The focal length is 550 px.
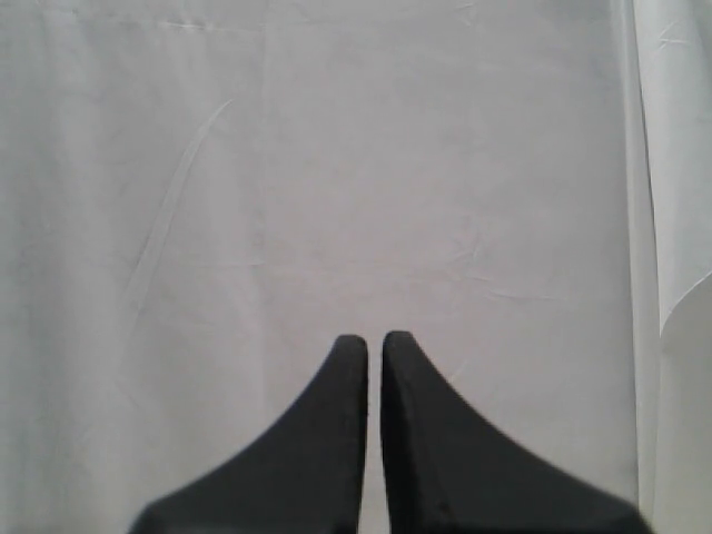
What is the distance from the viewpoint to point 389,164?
71.2 cm

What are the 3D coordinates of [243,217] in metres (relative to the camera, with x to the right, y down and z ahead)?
(-0.146, -0.037, 0.715)

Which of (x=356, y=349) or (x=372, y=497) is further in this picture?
(x=372, y=497)

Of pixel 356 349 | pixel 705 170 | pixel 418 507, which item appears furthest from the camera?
pixel 705 170

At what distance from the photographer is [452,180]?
0.711 meters

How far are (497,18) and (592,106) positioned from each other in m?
0.164

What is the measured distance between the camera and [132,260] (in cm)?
71.9

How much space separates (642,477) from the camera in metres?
0.695

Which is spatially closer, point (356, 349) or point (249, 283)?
point (356, 349)

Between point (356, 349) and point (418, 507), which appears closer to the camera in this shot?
point (418, 507)

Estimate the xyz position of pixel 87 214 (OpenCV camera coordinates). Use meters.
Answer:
(-0.346, -0.041, 0.715)

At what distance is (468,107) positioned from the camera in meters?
0.704

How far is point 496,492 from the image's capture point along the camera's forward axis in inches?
2.31

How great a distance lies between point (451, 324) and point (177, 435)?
38.8 centimetres

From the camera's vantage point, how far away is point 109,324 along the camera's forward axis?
2.370 ft

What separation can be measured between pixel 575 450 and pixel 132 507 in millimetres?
580

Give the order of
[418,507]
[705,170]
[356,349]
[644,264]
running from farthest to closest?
[644,264] → [705,170] → [356,349] → [418,507]

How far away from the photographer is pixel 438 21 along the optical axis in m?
0.691

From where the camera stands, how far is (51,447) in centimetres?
73.2

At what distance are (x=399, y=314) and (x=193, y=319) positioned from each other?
27.0 centimetres

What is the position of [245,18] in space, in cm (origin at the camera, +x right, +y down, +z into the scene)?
(-13.8, -28.7, 69.6)

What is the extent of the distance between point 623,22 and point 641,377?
1.450ft

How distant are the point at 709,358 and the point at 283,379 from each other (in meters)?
0.510
